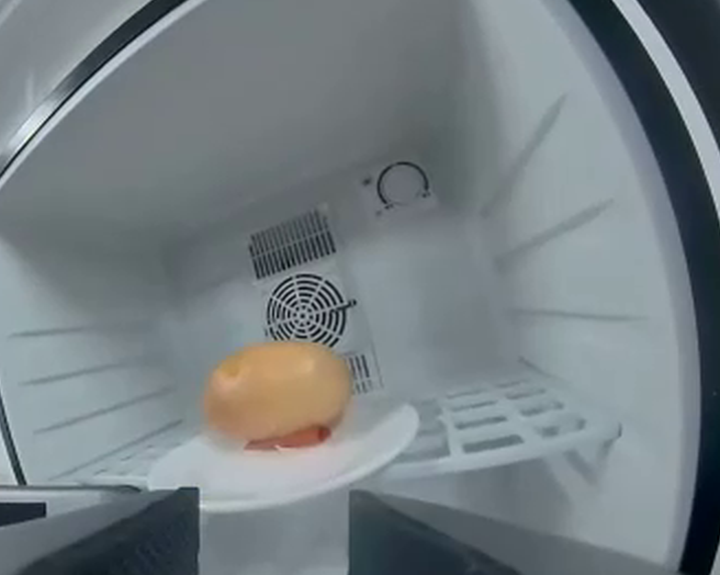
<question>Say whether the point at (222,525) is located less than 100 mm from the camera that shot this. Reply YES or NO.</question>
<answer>NO</answer>
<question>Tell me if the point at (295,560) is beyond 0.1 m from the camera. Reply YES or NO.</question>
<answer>YES</answer>
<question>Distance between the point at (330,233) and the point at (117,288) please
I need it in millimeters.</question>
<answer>Around 227 mm</answer>
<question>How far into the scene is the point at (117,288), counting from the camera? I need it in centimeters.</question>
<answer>Around 28.3 cm</answer>
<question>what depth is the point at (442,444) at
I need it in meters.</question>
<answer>Around 0.155 m</answer>
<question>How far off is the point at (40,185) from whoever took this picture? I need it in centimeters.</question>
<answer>Around 16.7 cm</answer>
